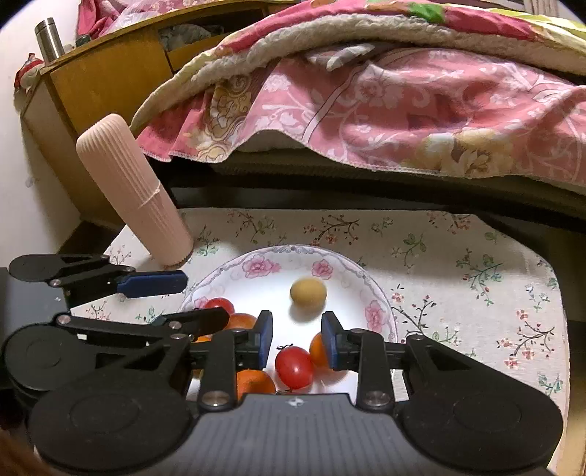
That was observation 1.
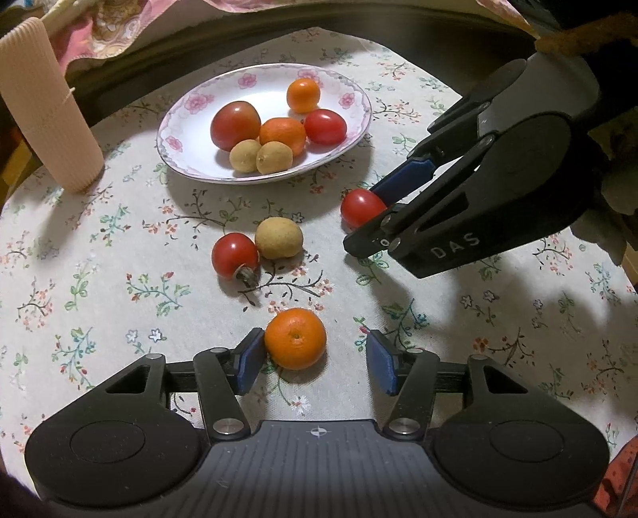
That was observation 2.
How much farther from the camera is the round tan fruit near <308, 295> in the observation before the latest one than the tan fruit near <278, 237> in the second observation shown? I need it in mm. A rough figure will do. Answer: 33
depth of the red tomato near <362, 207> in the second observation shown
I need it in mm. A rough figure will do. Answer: 182
